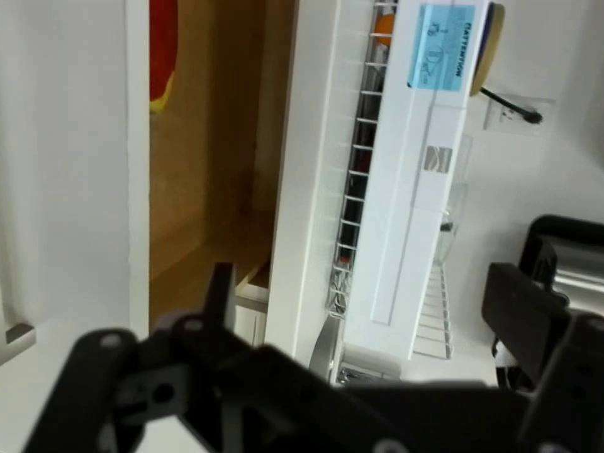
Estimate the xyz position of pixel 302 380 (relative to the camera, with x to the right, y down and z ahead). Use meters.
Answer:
(0.000, 0.030, 0.088)

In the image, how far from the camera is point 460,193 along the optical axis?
1.029 metres

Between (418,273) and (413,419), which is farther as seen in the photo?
(418,273)

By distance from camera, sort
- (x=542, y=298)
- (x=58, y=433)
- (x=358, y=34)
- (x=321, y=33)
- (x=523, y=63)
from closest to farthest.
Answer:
(x=58, y=433) < (x=542, y=298) < (x=321, y=33) < (x=358, y=34) < (x=523, y=63)

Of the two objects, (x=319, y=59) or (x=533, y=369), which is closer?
(x=533, y=369)

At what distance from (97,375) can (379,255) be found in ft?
1.846

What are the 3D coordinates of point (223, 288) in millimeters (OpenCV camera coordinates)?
(-23, 18, 134)

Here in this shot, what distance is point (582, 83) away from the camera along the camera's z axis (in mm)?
910

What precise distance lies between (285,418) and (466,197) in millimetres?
1018

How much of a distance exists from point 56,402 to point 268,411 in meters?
0.041

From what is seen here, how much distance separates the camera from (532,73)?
36.54 inches

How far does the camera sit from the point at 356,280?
653 millimetres

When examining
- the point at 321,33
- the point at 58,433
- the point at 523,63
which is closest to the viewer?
the point at 58,433

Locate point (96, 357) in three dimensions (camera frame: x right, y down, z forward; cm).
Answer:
(-4.5, 2.9, 9.9)

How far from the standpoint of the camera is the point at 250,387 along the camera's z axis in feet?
0.283

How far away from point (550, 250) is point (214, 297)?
3.014ft

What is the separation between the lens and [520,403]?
94 millimetres

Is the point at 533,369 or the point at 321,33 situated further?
the point at 321,33

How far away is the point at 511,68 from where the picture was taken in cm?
93.5

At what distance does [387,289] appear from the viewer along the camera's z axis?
0.645 metres

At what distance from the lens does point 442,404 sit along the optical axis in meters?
0.092

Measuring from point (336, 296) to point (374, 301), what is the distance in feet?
0.189

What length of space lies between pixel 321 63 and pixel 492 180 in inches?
27.14
